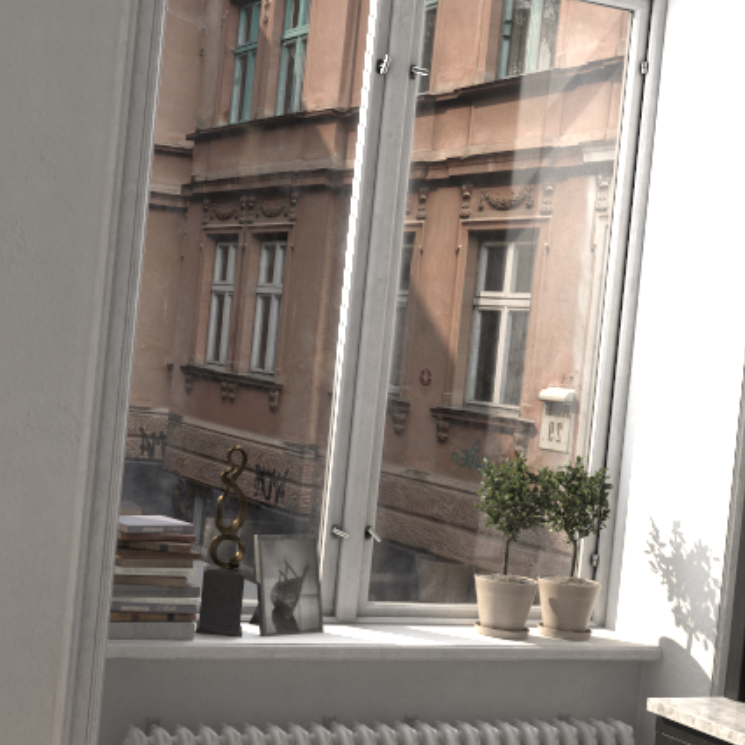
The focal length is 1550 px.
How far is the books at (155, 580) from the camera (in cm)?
396.4
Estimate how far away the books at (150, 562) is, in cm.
396.3
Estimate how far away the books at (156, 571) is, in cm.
397.0
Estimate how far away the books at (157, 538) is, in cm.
396.3
